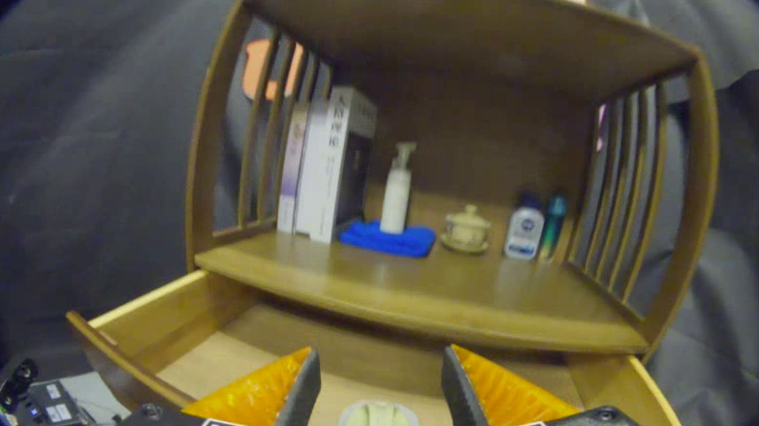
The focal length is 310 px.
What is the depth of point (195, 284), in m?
0.296
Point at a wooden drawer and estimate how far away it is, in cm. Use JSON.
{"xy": [185, 338], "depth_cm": 27.6}
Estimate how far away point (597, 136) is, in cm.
46.6
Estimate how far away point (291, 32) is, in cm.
37.7
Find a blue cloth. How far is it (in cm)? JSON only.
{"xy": [409, 244], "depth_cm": 47.2}
